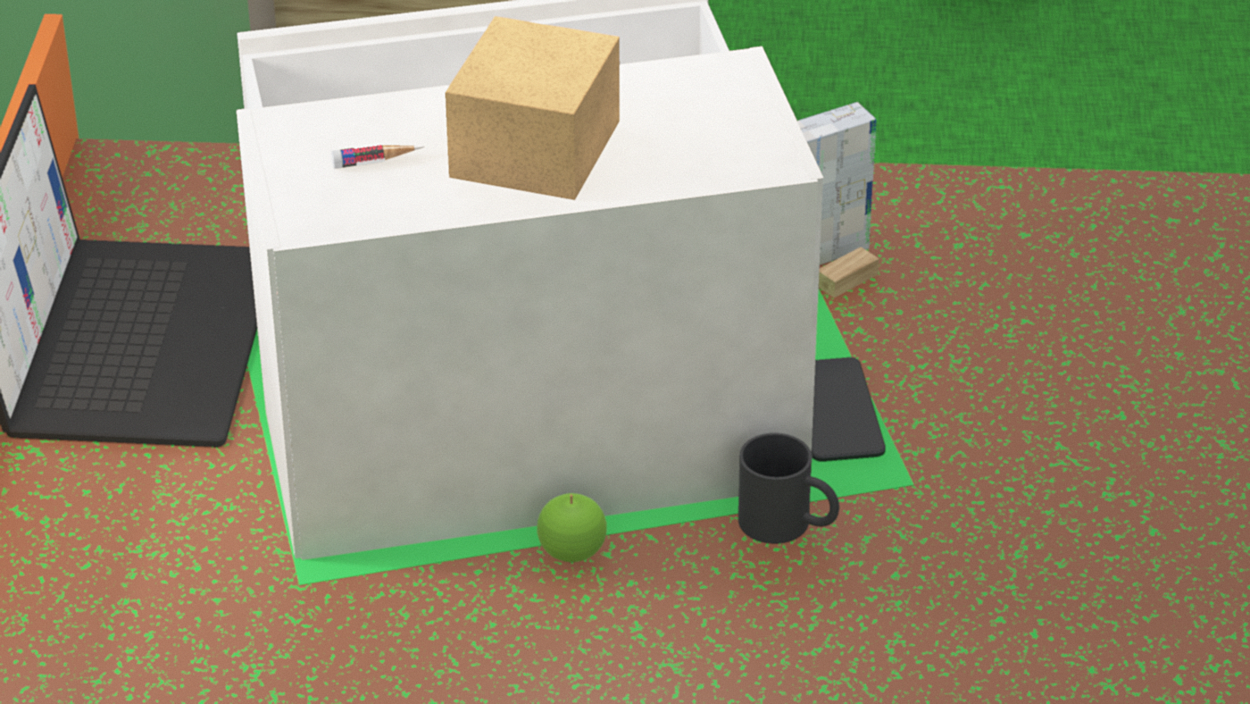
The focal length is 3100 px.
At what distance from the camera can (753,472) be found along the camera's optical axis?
3023 millimetres

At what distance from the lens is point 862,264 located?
11.132 feet

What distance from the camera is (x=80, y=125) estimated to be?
14.531 ft

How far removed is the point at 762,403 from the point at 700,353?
0.318 ft

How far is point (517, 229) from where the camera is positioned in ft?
9.389

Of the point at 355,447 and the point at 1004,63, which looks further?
the point at 1004,63

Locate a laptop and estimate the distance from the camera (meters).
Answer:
(111, 317), 3.341 meters

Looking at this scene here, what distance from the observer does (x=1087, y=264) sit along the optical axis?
343.2cm

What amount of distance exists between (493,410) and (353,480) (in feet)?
0.503

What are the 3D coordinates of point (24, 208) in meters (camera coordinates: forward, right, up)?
(3.275, -0.635, 0.152)

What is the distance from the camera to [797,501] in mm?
3041

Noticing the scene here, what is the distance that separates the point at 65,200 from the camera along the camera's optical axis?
11.199 ft

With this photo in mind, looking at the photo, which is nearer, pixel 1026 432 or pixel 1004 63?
pixel 1026 432

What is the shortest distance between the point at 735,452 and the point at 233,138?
155.3 centimetres

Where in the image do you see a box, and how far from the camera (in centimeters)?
(533, 107), 282.8 centimeters

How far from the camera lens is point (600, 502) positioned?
308.8 centimetres

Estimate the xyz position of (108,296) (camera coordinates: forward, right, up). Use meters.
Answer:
(3.373, -0.563, 0.061)

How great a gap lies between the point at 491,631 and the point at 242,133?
53.3cm

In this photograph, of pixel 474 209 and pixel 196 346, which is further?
pixel 196 346
